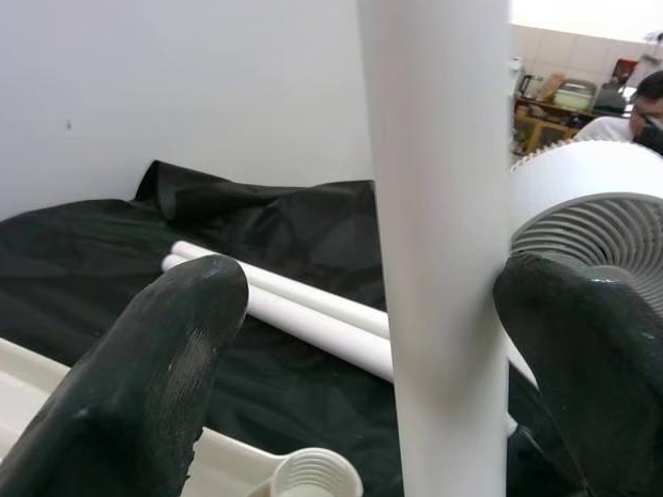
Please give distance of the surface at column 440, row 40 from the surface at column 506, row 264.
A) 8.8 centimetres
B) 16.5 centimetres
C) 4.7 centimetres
C

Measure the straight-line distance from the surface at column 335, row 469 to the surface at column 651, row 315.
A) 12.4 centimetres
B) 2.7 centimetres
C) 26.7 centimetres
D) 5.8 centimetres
C

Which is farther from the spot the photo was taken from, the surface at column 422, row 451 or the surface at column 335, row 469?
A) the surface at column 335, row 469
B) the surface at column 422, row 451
A

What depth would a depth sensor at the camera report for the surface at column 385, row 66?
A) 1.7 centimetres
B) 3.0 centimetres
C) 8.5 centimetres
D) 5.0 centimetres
C

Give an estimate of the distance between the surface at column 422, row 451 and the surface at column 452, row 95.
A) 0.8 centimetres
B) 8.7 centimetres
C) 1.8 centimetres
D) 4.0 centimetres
B

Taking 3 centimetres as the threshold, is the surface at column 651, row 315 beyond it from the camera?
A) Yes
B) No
A

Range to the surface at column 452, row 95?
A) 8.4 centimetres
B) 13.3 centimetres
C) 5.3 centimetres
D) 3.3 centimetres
A

